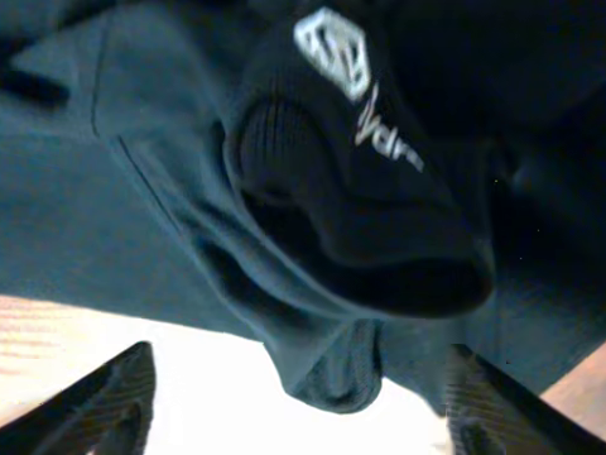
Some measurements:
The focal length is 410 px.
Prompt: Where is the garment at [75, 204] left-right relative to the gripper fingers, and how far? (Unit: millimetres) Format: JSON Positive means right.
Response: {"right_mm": -103}

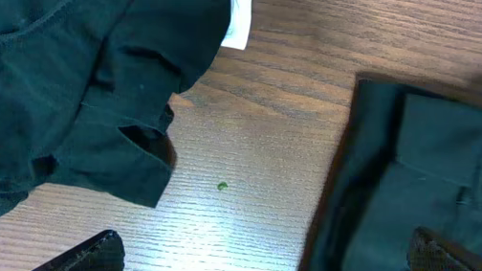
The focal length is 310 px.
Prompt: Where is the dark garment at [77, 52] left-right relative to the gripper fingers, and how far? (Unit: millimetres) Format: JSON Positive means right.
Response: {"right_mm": -118}

